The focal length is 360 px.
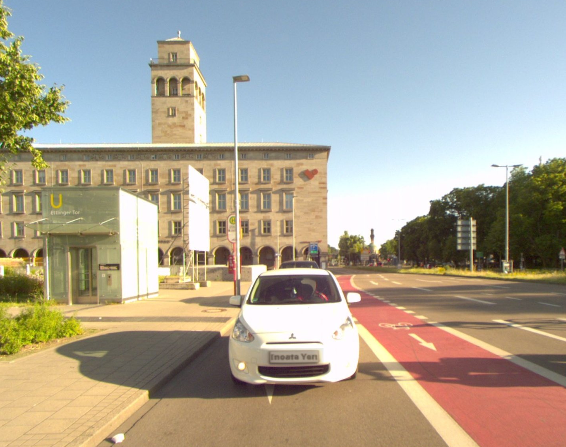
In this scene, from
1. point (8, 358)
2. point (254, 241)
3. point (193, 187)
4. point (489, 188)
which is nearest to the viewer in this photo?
point (8, 358)

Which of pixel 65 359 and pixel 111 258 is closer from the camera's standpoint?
pixel 65 359

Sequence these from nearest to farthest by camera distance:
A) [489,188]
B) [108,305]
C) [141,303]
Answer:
[108,305] → [141,303] → [489,188]

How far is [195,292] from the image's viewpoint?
1975 cm

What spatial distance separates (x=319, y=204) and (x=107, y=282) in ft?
153

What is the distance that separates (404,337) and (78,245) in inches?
465

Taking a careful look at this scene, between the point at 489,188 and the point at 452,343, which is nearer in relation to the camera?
the point at 452,343

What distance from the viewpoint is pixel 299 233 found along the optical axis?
190ft

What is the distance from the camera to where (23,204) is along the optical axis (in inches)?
2650

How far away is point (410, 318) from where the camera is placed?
31.8 ft

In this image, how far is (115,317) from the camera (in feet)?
35.6

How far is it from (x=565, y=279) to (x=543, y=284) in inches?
50.1

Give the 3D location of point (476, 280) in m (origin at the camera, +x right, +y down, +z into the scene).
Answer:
(13.29, 3.91, 23.27)

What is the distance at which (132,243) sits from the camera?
14.3 metres

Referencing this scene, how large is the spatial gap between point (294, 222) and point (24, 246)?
43015 mm

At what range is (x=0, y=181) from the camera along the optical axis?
7.38 meters

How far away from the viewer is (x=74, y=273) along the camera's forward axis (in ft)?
45.3

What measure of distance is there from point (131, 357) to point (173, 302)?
340 inches

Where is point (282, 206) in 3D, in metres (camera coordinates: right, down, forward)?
(0.18, -2.39, 58.50)

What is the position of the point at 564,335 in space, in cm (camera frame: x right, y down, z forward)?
(579, 229, 672)

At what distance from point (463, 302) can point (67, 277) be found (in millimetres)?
14466

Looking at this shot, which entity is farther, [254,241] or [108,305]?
[254,241]

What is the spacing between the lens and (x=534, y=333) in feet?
23.1
